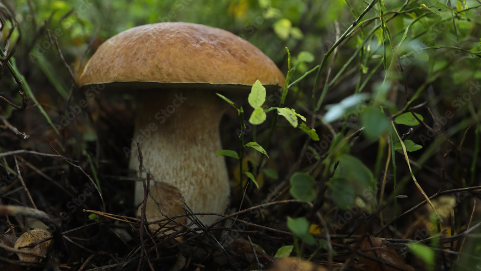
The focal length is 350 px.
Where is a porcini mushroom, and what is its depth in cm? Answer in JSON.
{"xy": [180, 106], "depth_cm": 25.7}
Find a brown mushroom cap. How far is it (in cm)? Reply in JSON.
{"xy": [180, 58], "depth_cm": 21.1}
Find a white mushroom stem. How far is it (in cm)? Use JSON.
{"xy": [180, 150], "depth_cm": 26.1}
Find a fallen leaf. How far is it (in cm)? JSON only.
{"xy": [389, 267], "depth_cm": 18.5}
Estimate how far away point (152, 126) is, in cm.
26.6
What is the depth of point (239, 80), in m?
0.217
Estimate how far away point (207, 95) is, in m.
0.259
